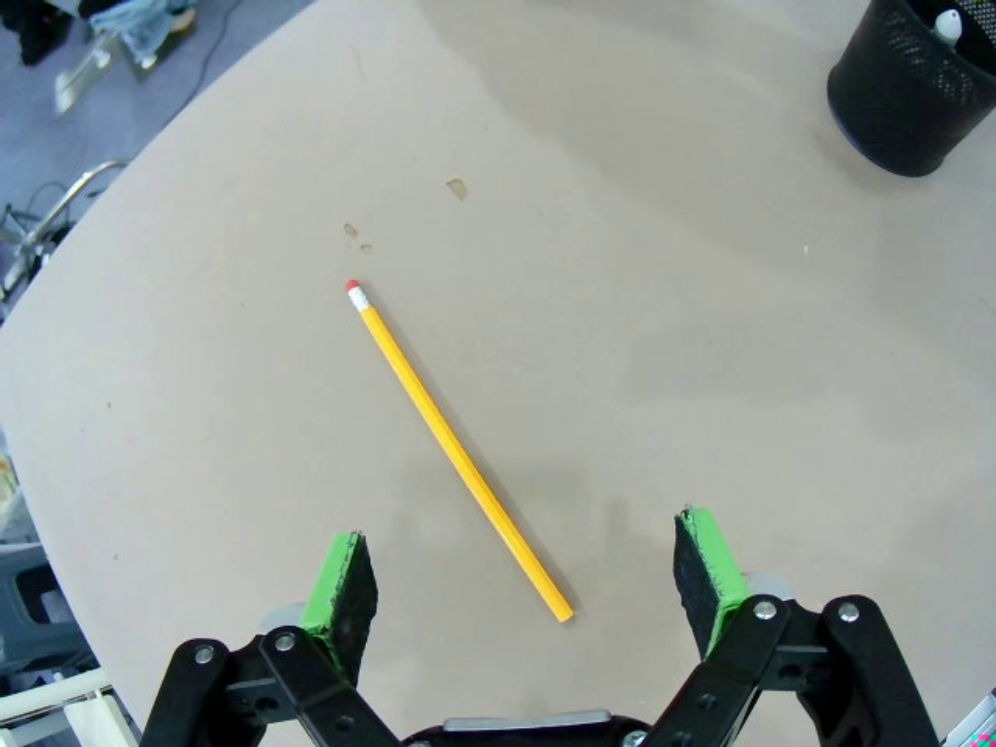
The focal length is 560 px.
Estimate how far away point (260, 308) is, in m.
0.275
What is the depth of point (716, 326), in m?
0.238
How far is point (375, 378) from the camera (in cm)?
26.1
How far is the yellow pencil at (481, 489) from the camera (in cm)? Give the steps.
Physical size ≈ 18.4 cm
Edge pixels: (347, 285), (565, 618)
Size in pixels = sqrt((565 - 347)^2 + (618 - 285)^2) = 398 px
Depth = focal length * physical size / size in pixels = 560 * 18.4 / 398 = 25.9 cm
